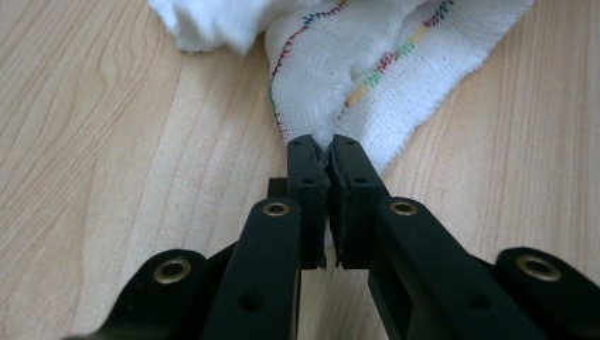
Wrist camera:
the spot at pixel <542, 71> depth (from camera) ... 5.0 inches
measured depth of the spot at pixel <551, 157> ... 4.4 inches
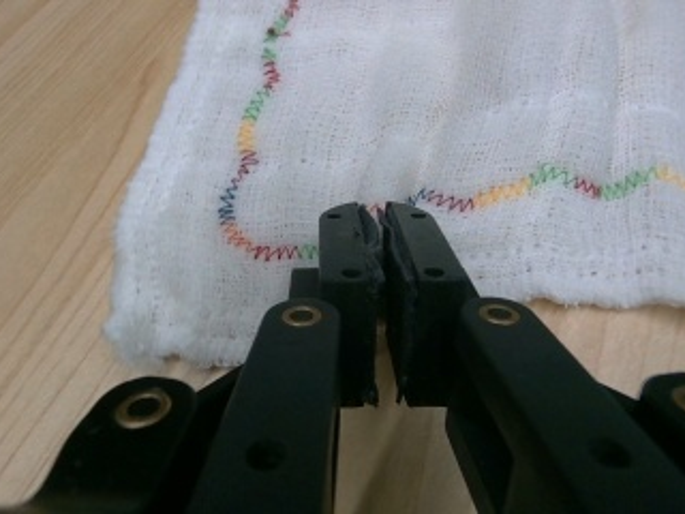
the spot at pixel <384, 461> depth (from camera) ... 3.7 inches
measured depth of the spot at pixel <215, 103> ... 5.2 inches
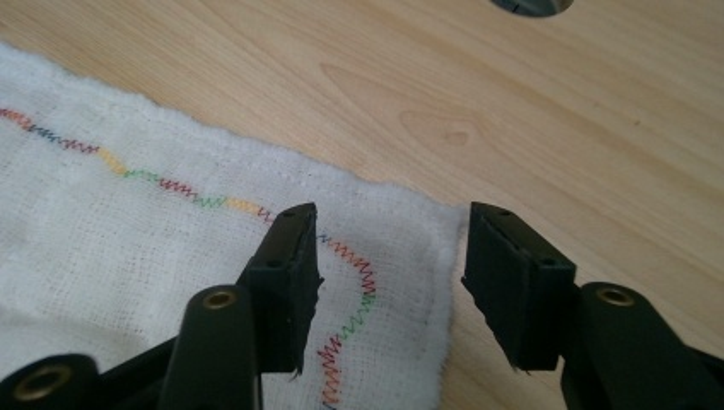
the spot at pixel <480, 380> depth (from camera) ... 4.5 inches
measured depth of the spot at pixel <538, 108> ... 5.9 inches
